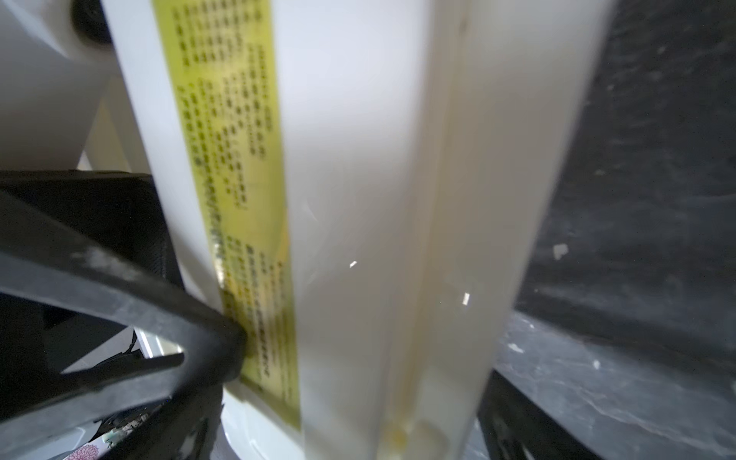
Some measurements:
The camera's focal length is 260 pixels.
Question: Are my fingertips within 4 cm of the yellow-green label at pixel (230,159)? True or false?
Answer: false

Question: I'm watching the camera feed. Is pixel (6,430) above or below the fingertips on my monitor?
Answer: below

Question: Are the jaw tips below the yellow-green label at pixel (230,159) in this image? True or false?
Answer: true

